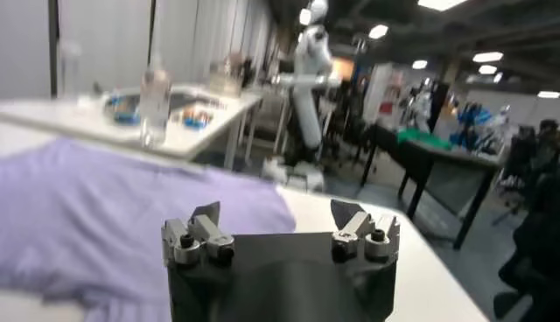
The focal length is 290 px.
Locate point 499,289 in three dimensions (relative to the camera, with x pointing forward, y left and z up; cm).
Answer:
(163.1, -122.7, -70.9)

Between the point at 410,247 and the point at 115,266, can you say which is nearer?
the point at 115,266

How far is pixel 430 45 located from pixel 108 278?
200.67 inches

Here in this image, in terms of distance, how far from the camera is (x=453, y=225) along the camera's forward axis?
2.15 m

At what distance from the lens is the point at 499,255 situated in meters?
1.92

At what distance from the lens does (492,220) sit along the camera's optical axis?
2353mm

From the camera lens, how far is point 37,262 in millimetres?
253

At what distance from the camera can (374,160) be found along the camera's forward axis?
2949 mm

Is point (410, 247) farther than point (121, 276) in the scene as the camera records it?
Yes

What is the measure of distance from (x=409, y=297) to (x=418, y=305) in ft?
0.04

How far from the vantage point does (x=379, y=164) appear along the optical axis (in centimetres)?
291.2

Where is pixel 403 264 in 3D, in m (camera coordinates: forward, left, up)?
(0.386, -0.162, -0.134)

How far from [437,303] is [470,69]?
5133 millimetres

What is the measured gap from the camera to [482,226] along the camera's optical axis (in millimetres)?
2229

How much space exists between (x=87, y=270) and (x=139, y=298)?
0.183 ft

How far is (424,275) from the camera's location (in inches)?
14.98

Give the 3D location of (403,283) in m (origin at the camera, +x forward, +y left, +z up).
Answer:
(0.357, -0.150, -0.147)

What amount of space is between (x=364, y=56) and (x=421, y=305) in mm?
4666

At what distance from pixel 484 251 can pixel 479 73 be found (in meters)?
3.59

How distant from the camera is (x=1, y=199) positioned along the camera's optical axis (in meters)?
0.30
